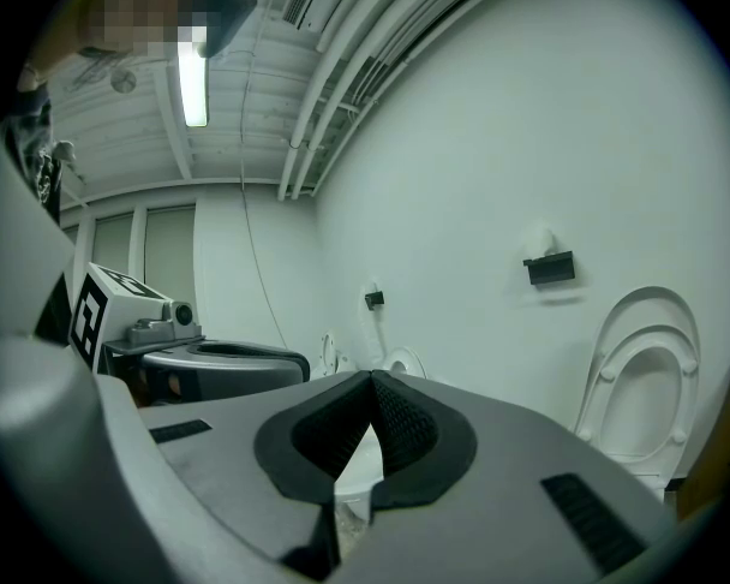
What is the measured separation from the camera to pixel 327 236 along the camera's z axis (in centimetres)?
209.4

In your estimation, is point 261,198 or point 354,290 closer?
point 354,290

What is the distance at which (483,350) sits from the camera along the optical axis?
0.765 meters

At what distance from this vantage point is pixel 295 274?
7.062ft

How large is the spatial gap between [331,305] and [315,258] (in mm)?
641

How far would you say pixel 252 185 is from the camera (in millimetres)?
1983

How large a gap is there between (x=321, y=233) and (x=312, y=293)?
78.1cm

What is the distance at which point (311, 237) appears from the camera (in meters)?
2.287

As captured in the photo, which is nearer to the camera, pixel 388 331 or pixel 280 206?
pixel 388 331

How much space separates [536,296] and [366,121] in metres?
1.708

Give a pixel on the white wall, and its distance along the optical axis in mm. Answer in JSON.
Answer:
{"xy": [490, 136], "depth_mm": 535}

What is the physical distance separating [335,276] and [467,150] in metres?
1.702

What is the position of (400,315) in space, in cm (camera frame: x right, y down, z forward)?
(24.5, 16.4, 124.0)

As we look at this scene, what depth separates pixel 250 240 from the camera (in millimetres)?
1941

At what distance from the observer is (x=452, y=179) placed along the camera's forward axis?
75.2 centimetres

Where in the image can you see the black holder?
(549, 267)

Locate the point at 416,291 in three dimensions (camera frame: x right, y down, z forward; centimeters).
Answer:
(31.4, -0.3, 109.0)

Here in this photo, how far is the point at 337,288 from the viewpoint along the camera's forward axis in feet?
6.696

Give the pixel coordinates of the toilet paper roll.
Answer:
(539, 242)

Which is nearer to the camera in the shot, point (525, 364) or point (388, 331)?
point (525, 364)
